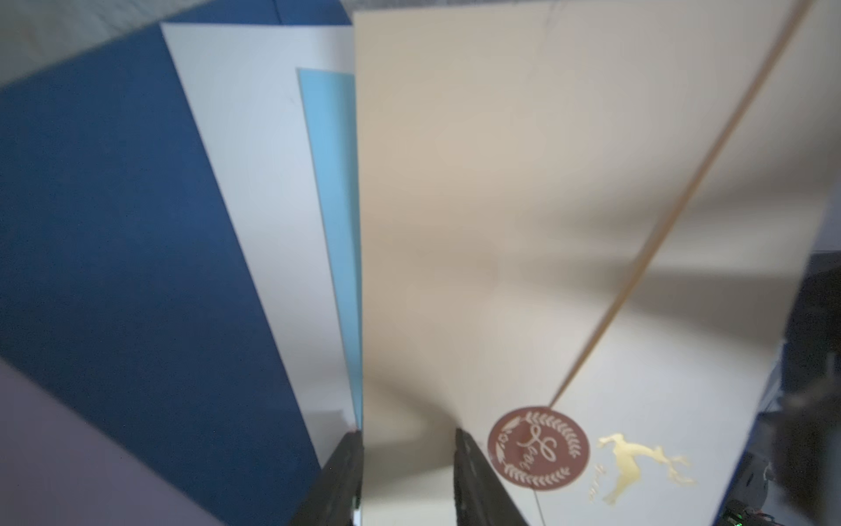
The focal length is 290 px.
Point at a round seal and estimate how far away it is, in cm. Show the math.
Pixel: (538, 446)
Endpoints: (492, 428), (585, 469)
Size in the image = sqrt((585 - 492)^2 + (469 - 428)^2) = 102 px
Physical size ≈ 3.6 cm
Depth = focal length * physical size / size in the image = 290 * 3.6 / 102 = 10.2 cm
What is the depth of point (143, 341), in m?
0.068
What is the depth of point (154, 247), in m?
0.067
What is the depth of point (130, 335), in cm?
6.7
